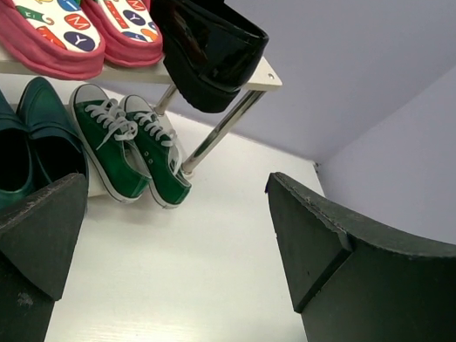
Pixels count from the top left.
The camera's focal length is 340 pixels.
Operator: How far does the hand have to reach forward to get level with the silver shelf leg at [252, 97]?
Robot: Approximately 33.7 cm
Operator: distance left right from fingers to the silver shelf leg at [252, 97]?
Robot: Right 11.2 cm
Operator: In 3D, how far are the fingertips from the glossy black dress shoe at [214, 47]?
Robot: Approximately 24.1 cm
